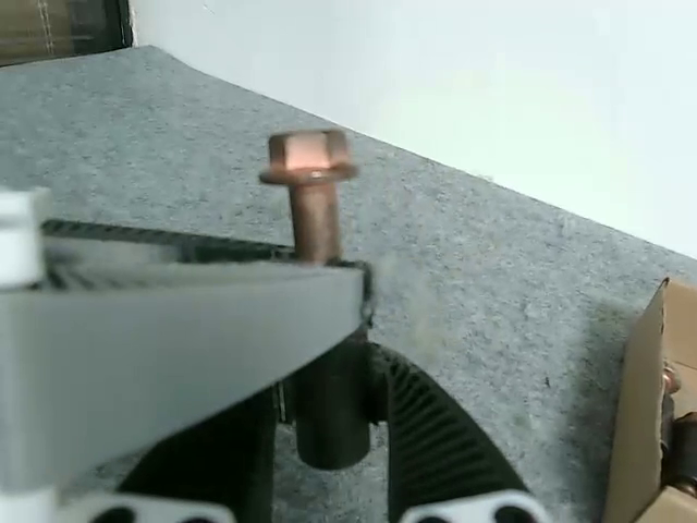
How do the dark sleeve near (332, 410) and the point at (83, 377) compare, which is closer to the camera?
Depth-wise, of the dark sleeve near (332, 410) and the point at (83, 377), the nearer is the point at (83, 377).
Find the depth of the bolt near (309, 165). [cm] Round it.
Along the camera's viewing axis, the bolt near (309, 165) is 10 cm out.
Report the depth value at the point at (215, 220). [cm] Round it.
The point at (215, 220) has a depth from the camera of 36 cm.
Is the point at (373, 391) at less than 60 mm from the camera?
Nope
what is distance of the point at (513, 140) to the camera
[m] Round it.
The camera sees the point at (513, 140) at a depth of 0.44 m.
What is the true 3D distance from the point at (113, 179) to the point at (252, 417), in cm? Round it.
The estimated distance from the point at (252, 417) to the point at (113, 179) is 36 cm.
